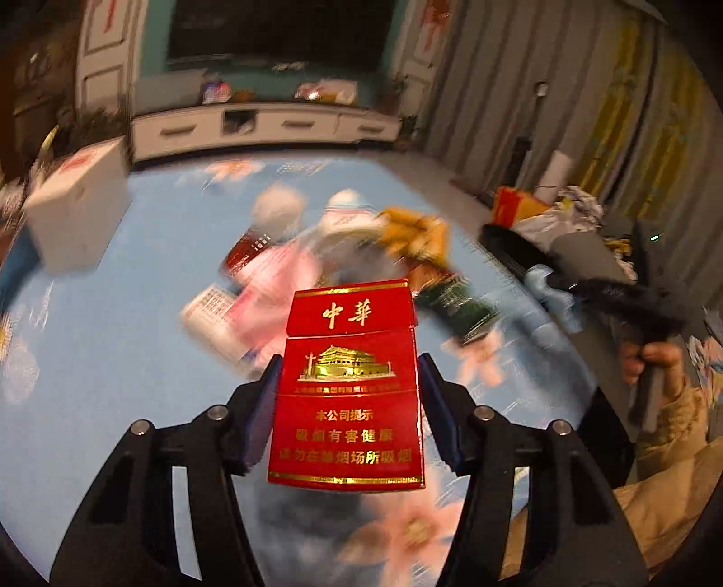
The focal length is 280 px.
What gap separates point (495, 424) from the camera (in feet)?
0.21

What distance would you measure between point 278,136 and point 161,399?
1884 millimetres

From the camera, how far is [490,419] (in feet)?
0.22

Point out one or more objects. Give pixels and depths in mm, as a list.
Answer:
- red cigarette pack (347, 384): 98 mm

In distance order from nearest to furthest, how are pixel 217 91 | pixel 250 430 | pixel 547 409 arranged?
pixel 250 430, pixel 547 409, pixel 217 91

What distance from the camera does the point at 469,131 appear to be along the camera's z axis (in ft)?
6.75

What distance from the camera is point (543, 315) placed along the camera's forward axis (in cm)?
36.3

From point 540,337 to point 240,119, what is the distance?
6.245 ft

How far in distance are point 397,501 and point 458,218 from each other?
63.70 inches

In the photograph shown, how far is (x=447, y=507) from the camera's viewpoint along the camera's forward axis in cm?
16.1

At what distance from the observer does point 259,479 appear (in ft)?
0.51

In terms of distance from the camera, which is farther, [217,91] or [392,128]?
[392,128]

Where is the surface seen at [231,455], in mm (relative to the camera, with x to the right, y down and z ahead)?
(-31, 44, 59)

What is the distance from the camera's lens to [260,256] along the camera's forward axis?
22.5 cm

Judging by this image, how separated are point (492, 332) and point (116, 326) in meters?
0.43

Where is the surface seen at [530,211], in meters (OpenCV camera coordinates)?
(0.932, -0.408, 1.173)

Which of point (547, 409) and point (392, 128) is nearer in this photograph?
point (547, 409)

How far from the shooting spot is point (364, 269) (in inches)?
9.77
